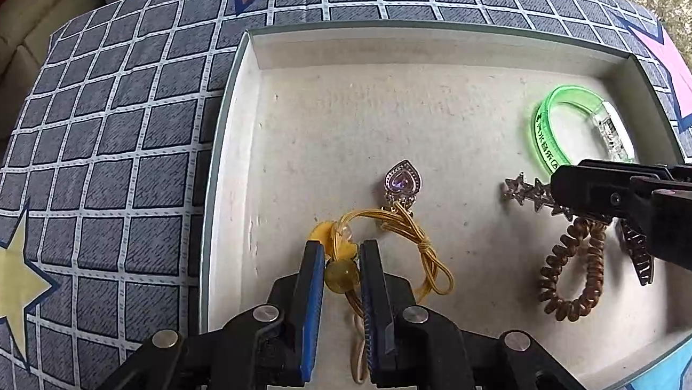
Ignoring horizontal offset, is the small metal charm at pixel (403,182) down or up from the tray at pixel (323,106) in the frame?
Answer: down
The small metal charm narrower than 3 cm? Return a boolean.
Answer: true
